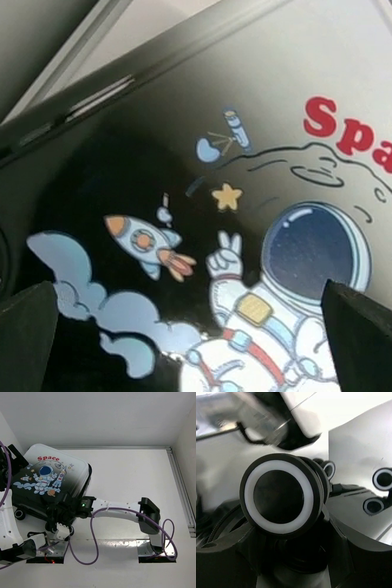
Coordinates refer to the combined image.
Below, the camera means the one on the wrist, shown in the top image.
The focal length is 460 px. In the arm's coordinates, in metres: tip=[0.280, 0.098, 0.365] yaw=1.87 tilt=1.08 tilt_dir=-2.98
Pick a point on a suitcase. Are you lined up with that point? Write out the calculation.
Suitcase: pixel (322, 185)
Spot straight below the gripper: (141, 305)
Gap right in the image ~ 0.118 m
Gap up in the image ~ 0.079 m
Image right, in the arm's axes = (cos(yaw), sin(yaw)) = (cos(1.87), sin(1.87)) = (-0.295, 0.956)
Image up, in the arm's axes = (-sin(yaw), cos(yaw)) = (-0.956, -0.295)
Move = gap right * image right + gap up * image up = 0.118 * (-0.295, 0.956) + 0.079 * (-0.956, -0.295) = (-0.110, 0.090) m
Goal = tip + move = (0.280, 0.098) + (-0.110, 0.090) = (0.170, 0.188) m
Distance to move = sqrt((-0.110)**2 + 0.090**2) = 0.142 m
Lined up (within 0.02 m)? 0.142 >= 0.02, so no
